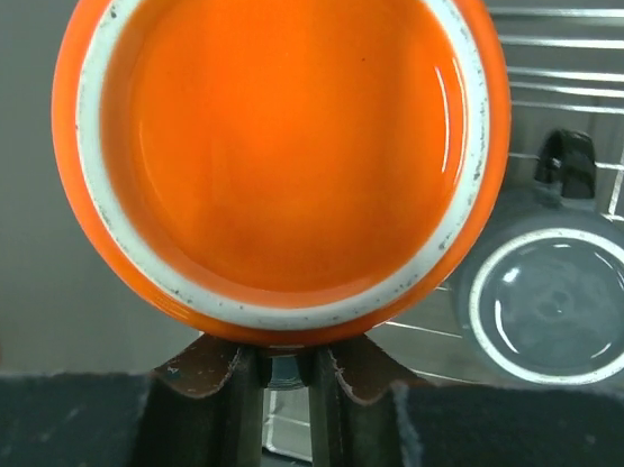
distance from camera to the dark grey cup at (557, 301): 19.0 centimeters.
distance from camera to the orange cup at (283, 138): 7.9 centimeters.
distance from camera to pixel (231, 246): 8.0 centimeters.
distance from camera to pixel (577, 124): 27.5 centimeters.
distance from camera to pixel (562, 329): 19.0 centimeters.
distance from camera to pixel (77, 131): 6.7 centimeters.
